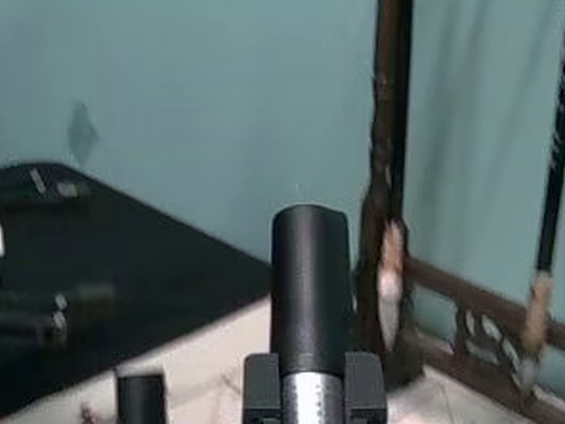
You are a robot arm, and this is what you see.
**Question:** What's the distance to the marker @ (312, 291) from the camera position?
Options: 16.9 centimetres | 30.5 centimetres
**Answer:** 16.9 centimetres

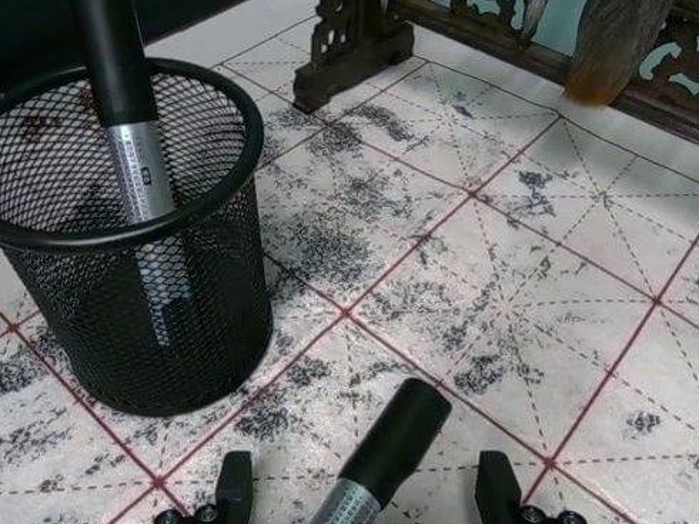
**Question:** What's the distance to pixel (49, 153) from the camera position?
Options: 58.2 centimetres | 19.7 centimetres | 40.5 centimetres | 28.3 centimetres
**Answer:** 19.7 centimetres

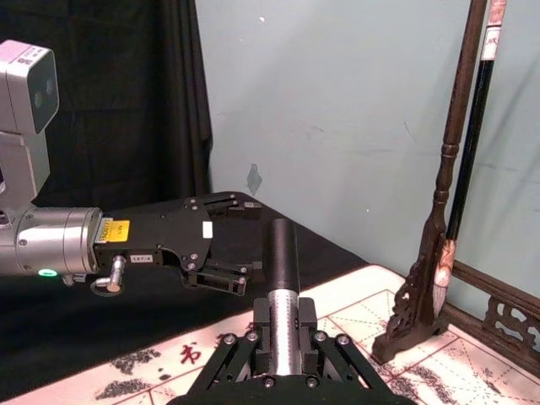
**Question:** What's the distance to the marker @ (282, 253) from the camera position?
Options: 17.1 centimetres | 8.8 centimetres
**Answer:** 17.1 centimetres

